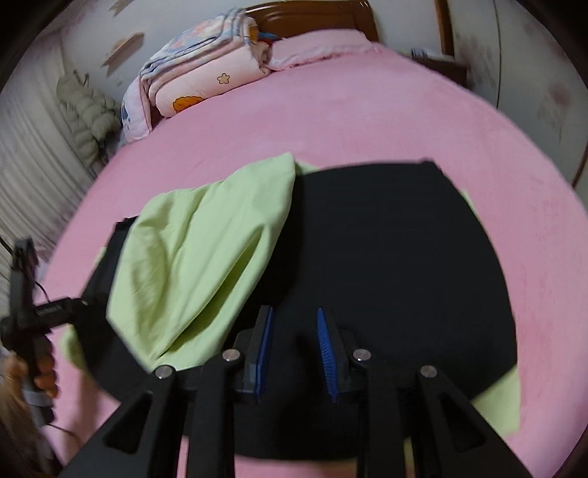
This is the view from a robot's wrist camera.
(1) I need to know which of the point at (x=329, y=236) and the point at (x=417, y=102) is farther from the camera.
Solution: point at (x=417, y=102)
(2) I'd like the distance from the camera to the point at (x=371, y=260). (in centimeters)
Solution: 15.3
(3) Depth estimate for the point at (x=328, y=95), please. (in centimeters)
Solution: 45.7
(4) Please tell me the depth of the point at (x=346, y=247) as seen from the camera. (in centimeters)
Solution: 16.5
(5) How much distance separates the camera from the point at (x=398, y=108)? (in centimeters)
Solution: 33.4
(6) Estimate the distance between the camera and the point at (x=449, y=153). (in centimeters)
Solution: 22.8
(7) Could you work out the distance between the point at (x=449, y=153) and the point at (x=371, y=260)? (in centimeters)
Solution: 22.2
